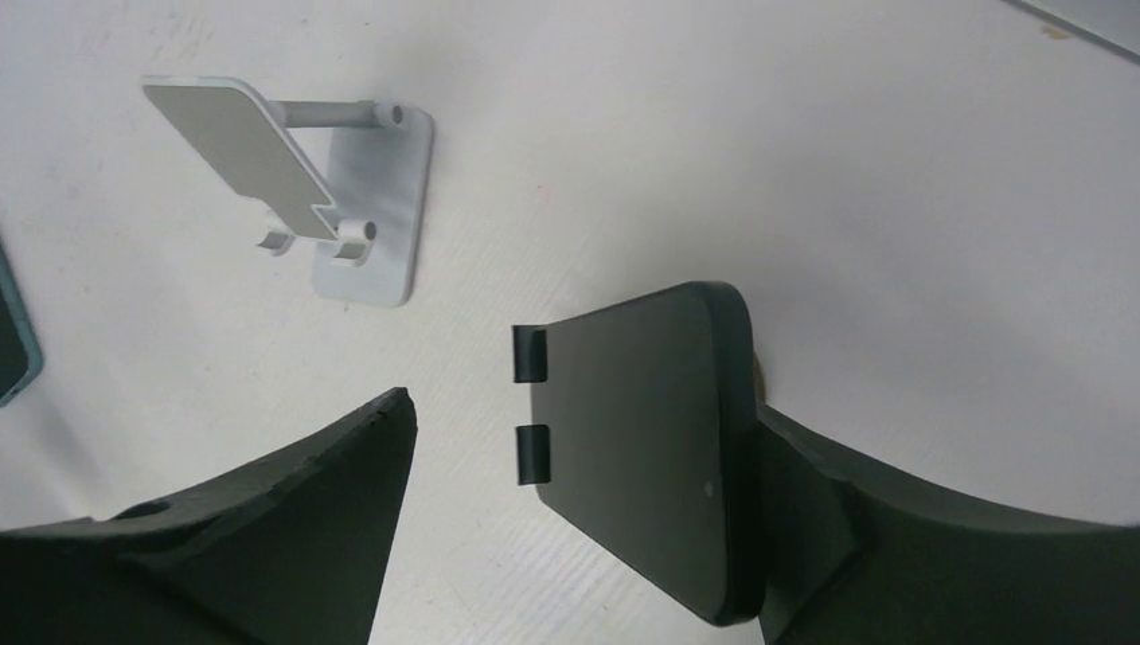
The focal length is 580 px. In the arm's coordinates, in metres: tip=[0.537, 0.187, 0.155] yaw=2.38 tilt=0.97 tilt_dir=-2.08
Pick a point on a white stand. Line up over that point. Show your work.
White stand: at (378, 191)
Spot straight below the gripper: (595, 391)
Offset right in the image ~ -0.158 m
Offset up in the image ~ 0.102 m
Image right, in the arm's axes = (cos(yaw), sin(yaw)) = (cos(2.38), sin(2.38)) = (-0.724, 0.690)
Image up, in the arm's axes = (-sin(yaw), cos(yaw)) = (-0.690, -0.724)
Move = offset right * image right + offset up * image up = -0.158 * (-0.724, 0.690) + 0.102 * (-0.690, -0.724) = (0.044, -0.183) m
Target = tip + move = (0.537, 0.187) + (0.044, -0.183) = (0.581, 0.004) m
Length of the move = sqrt(0.044**2 + (-0.183)**2) = 0.188 m
Lined up already (within 0.02 m)? 0.188 >= 0.02, so no
